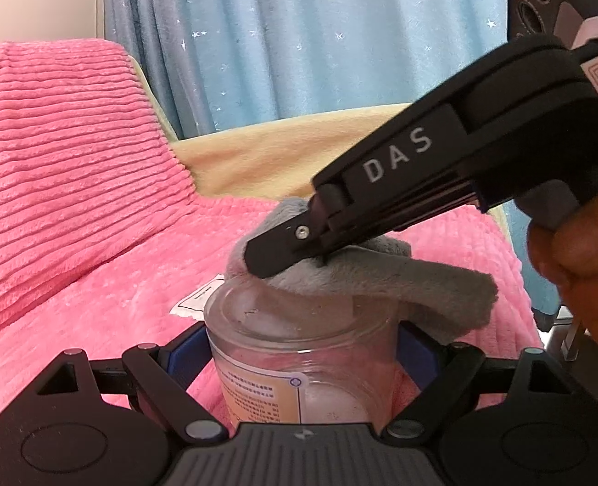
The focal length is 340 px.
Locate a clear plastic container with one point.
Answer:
[301,363]

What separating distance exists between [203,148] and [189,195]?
100 mm

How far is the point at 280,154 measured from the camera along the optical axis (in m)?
0.61

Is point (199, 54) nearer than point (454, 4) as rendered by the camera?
No

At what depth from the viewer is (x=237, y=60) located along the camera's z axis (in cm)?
75.8

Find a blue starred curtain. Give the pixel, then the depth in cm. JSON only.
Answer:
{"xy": [305, 27], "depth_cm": 64.5}

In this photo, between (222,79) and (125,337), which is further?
(222,79)

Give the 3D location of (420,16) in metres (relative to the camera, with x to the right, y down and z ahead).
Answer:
(0.240, -0.456, 0.544)

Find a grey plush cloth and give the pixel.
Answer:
(374, 282)

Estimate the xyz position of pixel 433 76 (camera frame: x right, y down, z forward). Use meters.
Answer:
(0.269, -0.337, 0.593)

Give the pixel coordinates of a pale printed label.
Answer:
(259,397)

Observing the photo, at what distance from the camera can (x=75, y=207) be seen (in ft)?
1.39

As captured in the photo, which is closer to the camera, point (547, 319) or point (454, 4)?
point (454, 4)

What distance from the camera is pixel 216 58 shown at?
2.465ft

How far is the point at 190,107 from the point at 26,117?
419mm

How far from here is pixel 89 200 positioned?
1.487ft

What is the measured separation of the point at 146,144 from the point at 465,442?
68.1cm

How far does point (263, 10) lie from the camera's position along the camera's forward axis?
66.0 cm

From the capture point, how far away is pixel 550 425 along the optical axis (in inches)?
1.93

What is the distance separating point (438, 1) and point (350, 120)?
34.2cm

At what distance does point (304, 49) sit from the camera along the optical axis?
66.6 cm
